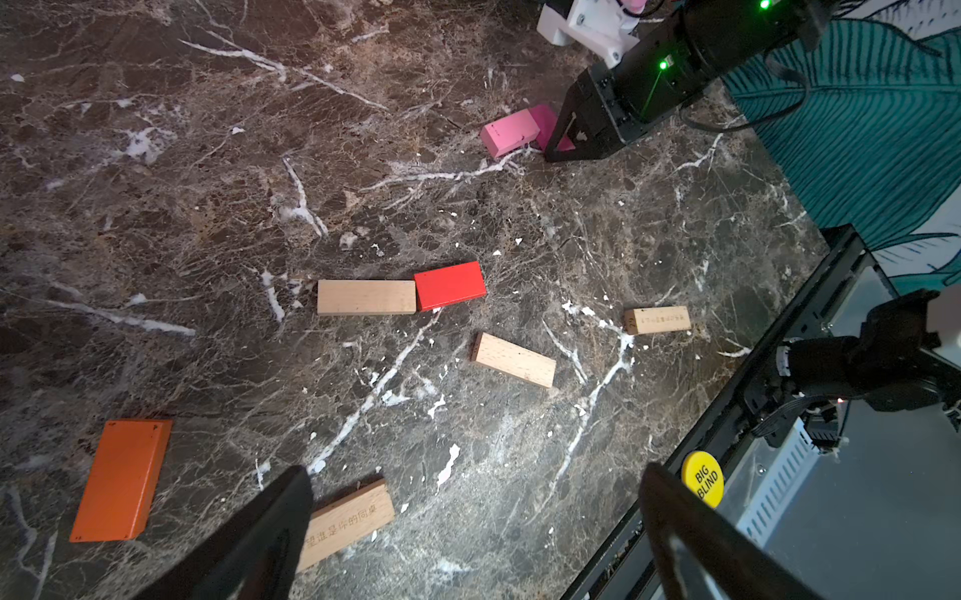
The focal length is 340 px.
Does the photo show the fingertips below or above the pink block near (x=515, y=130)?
Below.
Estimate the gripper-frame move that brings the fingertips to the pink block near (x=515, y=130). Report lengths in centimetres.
Right by 4.6 cm, up by 7.0 cm, forward by 32.4 cm.
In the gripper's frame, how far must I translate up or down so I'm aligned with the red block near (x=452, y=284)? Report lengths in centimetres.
Down by 3.9 cm.
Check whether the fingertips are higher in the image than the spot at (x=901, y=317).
No.
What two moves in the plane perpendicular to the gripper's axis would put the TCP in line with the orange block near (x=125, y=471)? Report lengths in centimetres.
Left by 20.6 cm, down by 9.2 cm.
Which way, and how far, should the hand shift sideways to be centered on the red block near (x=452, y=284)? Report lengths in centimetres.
Left by 1.7 cm.
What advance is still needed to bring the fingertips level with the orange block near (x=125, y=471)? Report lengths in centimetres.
Approx. 7.1 cm.
